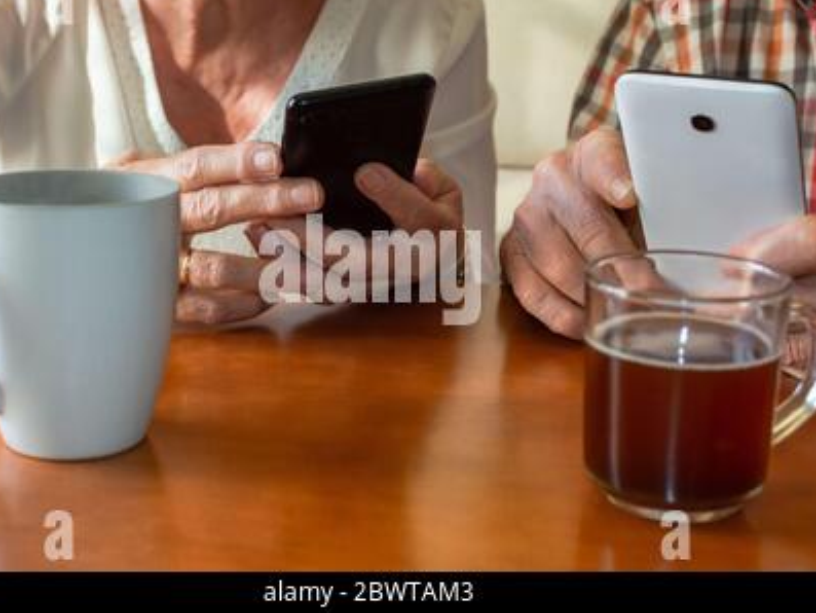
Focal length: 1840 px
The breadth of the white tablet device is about 12 cm.
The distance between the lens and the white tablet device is 107 cm.
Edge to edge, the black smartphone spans 9 cm.
